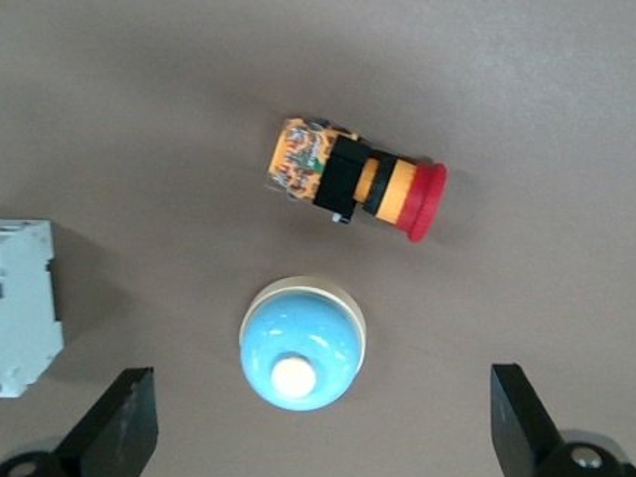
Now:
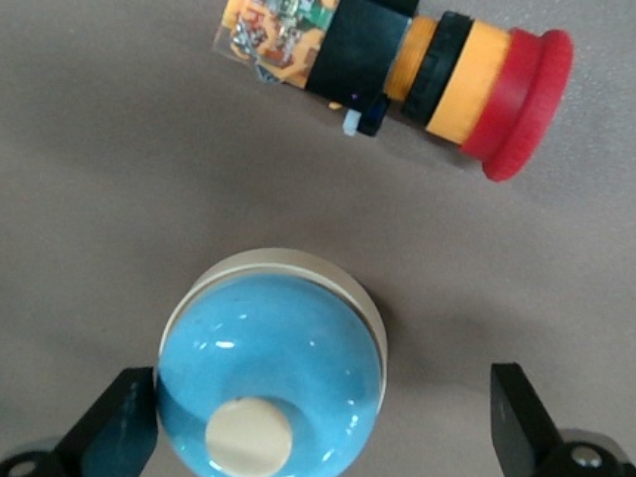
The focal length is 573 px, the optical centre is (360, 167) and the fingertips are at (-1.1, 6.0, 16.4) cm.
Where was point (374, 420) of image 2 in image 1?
[359, 366]
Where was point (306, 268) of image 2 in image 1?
[318, 287]
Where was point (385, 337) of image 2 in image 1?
[364, 322]
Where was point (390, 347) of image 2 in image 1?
[367, 327]
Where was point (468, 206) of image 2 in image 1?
[402, 252]
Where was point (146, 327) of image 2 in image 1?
[231, 322]
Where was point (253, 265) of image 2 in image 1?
[289, 287]
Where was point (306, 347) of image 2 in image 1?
[320, 330]
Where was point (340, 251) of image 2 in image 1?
[336, 277]
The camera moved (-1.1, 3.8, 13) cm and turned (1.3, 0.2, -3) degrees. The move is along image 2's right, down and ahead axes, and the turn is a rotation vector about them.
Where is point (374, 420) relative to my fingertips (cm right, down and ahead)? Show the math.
Same point in image 1: (359, 366)
Lens distortion: small
Corrected for the turn = (359, 366) rotated by (-1.3, -0.2, 3) degrees = (346, 380)
Shift in y = 380 - 420 = -40 px
Pixels from centre = 380 - 167 = 213 px
Depth = (focal length × move down - pixels from centre × move ahead) / shift = (573 × 3.8 - 213 × 13) / (-40) = (2177.4 - 2769) / (-40) = -591.6 / (-40) = 14.8 cm
Right of the camera = (x - centre x) × depth / focal length = (374 - 360) × 14.8 / 573 = 0.4 cm
Down from the camera = (y - centre y) × depth / focal length = (420 - 167) × 14.8 / 573 = 6.5 cm
Offset = (right, down, depth) - fingertips = (0.4, 6.5, 14.8) - (-1.1, 6.0, 16.4) = (1.5, 0.5, -1.6) cm
Between the fingers? yes
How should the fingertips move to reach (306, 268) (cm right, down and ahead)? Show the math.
Same point in image 1: (318, 287)
Lens distortion: small
Corrected for the turn = (318, 287) rotated by (-1.3, -0.2, 3) degrees = (309, 298)
Shift in y = 298 - 268 = 30 px
Pixels from centre = 298 - 167 = 131 px
Depth = (focal length × move down - pixels from centre × move ahead) / shift = (573 × 3.8 - 131 × 13) / 30 = (2177.4 - 1703) / 30 = 474.4 / 30 = 15.8 cm
Right of the camera = (x - centre x) × depth / focal length = (306 - 360) × 15.8 / 573 = -1.5 cm
Down from the camera = (y - centre y) × depth / focal length = (268 - 167) × 15.8 / 573 = 2.8 cm
Offset = (right, down, depth) - fingertips = (-1.5, 2.8, 15.8) - (-1.1, 6.0, 16.4) = (-0.4, -3.2, -0.6) cm
Between the fingers? no
